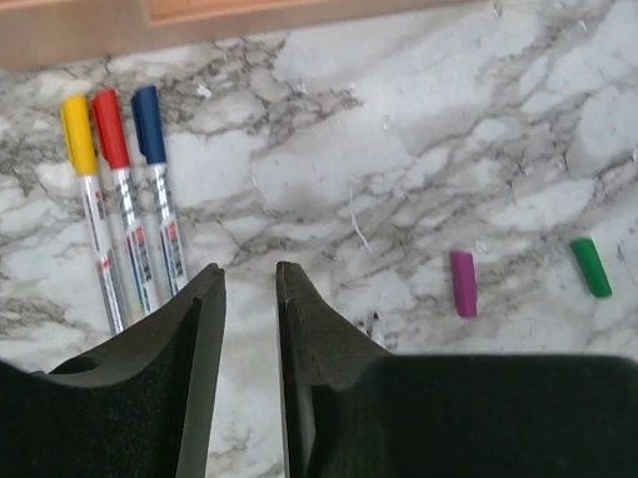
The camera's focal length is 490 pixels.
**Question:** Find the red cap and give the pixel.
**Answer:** (109, 130)

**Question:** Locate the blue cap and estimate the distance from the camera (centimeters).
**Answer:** (146, 127), 26 cm

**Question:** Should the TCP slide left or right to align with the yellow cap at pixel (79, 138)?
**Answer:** Left.

